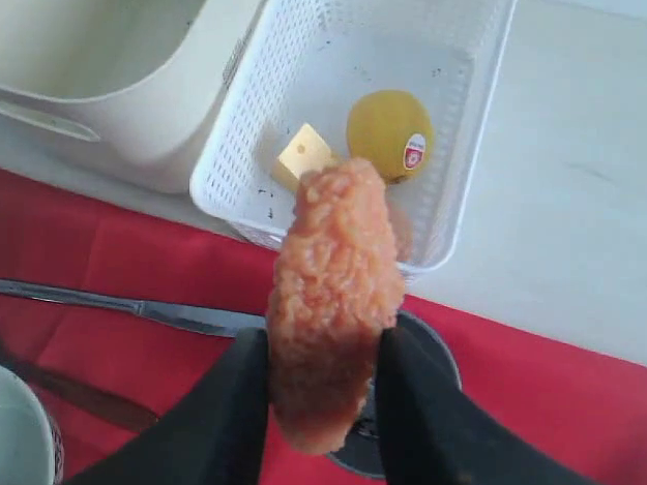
viewer distance to the spot at 580,213 (m) = 0.350
camera range to the spot at 287,310 (m) = 0.105
camera range to the spot at 52,293 (m) = 0.356
distance camera to the spot at 144,32 (m) = 0.420
